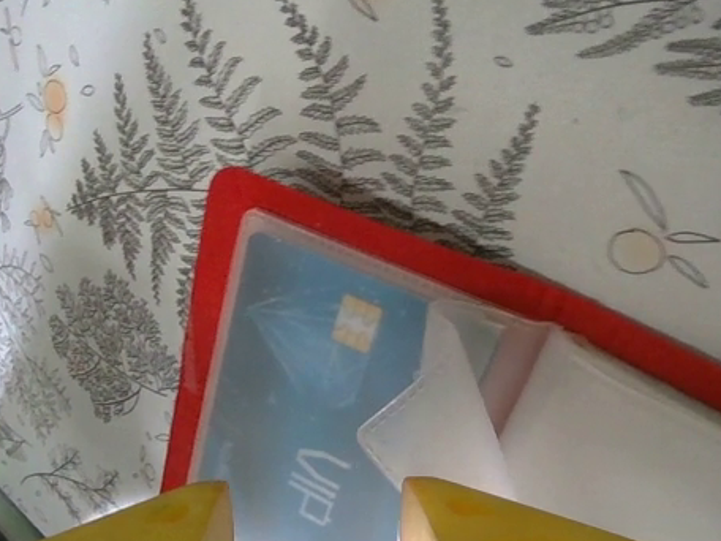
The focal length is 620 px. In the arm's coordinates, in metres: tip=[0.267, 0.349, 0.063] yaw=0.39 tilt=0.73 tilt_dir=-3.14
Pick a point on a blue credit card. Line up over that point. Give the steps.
Blue credit card: pixel (324, 336)
Spot straight below the gripper: (437, 425)
Error right in the picture ≈ -0.024 m
Error up in the picture ≈ 0.015 m
Picture right, in the arm's axes = (cos(yaw), sin(yaw)) = (cos(0.39), sin(0.39)) = (0.925, 0.380)
Picture up, in the arm's axes = (-sin(yaw), cos(yaw)) = (-0.380, 0.925)
Move = error right × picture right + error up × picture up = -0.024 × (0.925, 0.380) + 0.015 × (-0.380, 0.925) = (-0.028, 0.005) m
Goal = tip + move = (0.267, 0.349) + (-0.028, 0.005) = (0.239, 0.354) m
Distance to move = √((-0.028)² + 0.005²) = 0.028 m
Lined up before the move (within 0.02 m)? 0.028 ≥ 0.02, so no
